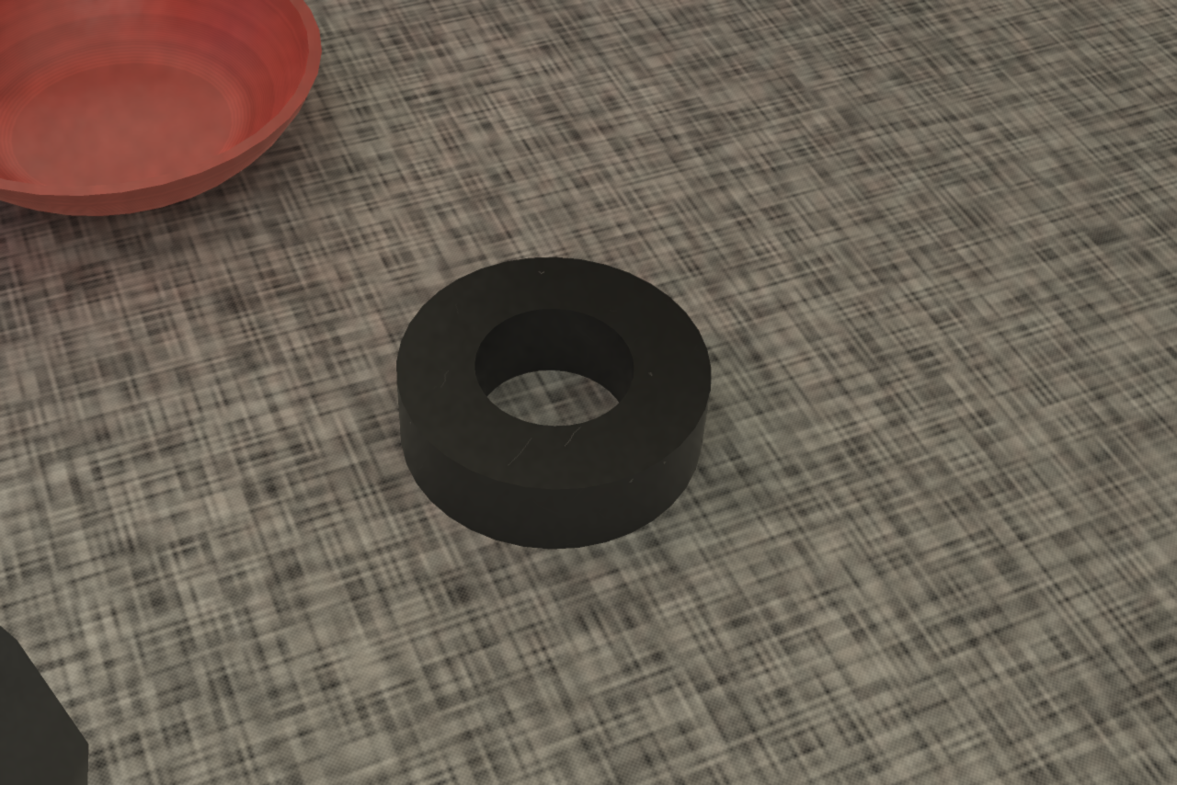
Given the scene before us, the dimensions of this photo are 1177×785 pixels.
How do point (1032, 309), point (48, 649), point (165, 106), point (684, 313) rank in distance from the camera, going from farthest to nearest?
point (165, 106) > point (1032, 309) > point (684, 313) > point (48, 649)

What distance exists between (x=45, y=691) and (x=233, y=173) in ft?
0.700

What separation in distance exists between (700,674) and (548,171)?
14.5cm

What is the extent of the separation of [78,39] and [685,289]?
0.559 feet

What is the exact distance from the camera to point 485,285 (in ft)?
1.048

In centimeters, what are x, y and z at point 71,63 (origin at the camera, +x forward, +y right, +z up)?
(38.5, -13.1, 8.3)

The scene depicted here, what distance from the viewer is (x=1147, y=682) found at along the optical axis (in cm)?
28.5

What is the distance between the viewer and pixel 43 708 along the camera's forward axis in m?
0.147

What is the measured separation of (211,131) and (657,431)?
0.489ft

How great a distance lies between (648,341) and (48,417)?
0.125 meters

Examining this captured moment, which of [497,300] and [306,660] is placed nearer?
[306,660]

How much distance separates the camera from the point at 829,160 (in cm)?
38.2

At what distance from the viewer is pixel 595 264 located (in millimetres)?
325

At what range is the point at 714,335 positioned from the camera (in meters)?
0.340

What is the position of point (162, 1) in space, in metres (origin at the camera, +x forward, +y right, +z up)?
(0.391, -0.109, 0.100)

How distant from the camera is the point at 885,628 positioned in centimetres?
29.0

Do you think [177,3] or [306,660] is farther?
[177,3]

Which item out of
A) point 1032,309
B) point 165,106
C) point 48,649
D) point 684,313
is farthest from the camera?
point 165,106

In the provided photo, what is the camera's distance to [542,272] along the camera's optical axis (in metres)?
0.323

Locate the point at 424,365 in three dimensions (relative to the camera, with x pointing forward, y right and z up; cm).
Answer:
(30.4, -3.3, 0.5)

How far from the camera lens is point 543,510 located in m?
0.289

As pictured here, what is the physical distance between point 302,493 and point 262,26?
138 millimetres
